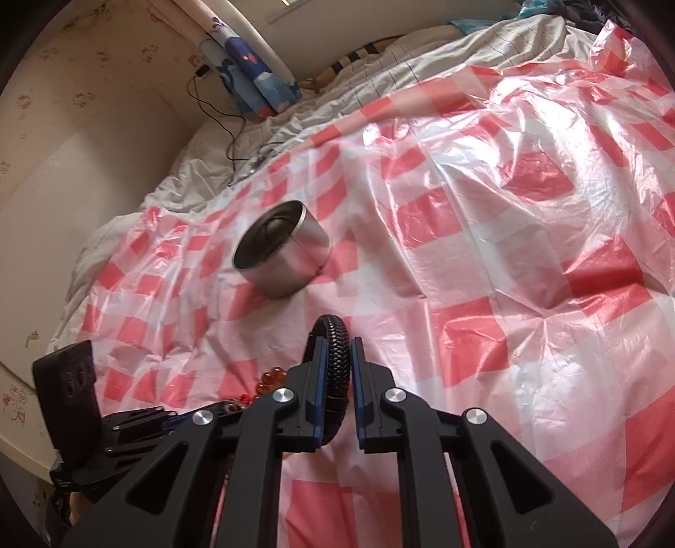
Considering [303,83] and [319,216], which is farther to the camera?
[303,83]

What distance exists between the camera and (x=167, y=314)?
1.338 feet

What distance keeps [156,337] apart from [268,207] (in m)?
0.319

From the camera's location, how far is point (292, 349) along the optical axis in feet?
0.689

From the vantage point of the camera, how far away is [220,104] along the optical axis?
82.4 centimetres

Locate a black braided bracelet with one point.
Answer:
(337, 345)

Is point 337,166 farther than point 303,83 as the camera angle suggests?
No

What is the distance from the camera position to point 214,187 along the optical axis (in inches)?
29.61

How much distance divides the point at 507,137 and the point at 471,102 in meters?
0.161

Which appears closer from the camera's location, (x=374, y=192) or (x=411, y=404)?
(x=411, y=404)

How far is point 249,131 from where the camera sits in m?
0.764

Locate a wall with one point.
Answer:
[63, 147]

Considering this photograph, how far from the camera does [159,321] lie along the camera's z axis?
410 mm

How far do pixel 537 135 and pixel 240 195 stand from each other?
552 mm

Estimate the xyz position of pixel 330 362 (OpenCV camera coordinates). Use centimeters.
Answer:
(-0.4, 3.7, 11.7)

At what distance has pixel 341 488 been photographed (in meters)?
0.108

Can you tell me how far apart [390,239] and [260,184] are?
395 mm

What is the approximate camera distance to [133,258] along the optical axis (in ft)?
1.449

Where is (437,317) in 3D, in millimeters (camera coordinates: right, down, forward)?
(62, 22, 155)
